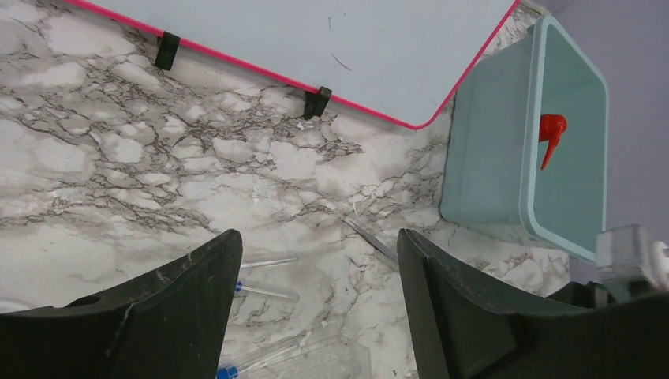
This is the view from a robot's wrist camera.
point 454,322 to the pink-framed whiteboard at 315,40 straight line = 31 cm
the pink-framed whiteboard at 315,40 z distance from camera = 33 cm
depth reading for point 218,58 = 34 cm
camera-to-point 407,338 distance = 45 cm
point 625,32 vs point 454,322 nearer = point 454,322
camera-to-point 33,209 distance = 25 cm
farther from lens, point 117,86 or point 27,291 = point 117,86
